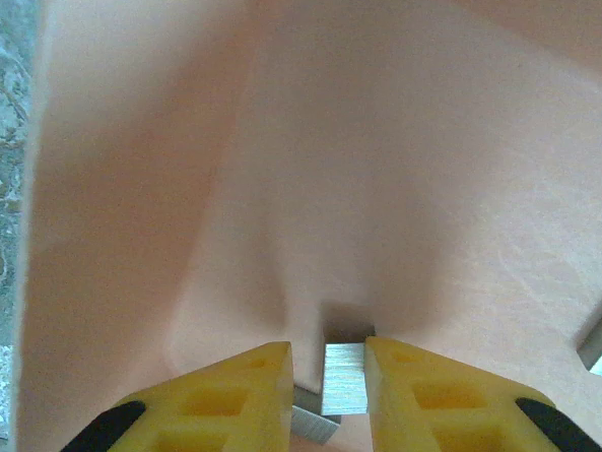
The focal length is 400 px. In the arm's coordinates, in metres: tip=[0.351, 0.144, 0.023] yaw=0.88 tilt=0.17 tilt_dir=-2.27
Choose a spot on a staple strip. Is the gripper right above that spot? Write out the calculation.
Staple strip: at (343, 379)
Spot straight below the gripper: (332, 349)
Offset right in the picture ≈ 0.003 m
Offset up in the picture ≈ -0.009 m
Picture right, in the arm's axes = (cos(yaw), sin(yaw)) = (cos(0.88), sin(0.88)) = (0.637, 0.771)
Picture up, in the arm's axes = (-sin(yaw), cos(yaw)) = (-0.771, 0.637)
Move = offset right · picture right + offset up · picture up = 0.003 · (0.637, 0.771) + (-0.009) · (-0.771, 0.637) = (0.009, -0.003) m
Goal = tip + move = (0.351, 0.144) + (0.009, -0.003) = (0.360, 0.141) m
Length of the move = √(0.009² + (-0.003)²) = 0.009 m
Lined up (within 0.02 m)? 0.009 < 0.02, so yes
